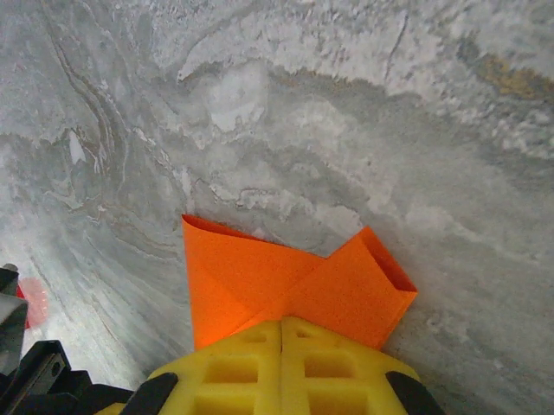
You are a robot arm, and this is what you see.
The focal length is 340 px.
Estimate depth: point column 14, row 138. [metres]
0.274 metres.
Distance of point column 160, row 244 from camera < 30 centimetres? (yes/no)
Yes.
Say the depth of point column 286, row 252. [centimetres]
8.8 centimetres.
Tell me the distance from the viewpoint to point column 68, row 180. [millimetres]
201 millimetres.
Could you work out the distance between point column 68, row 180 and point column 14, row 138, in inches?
4.8 inches.
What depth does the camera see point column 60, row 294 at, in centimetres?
28.4 centimetres.
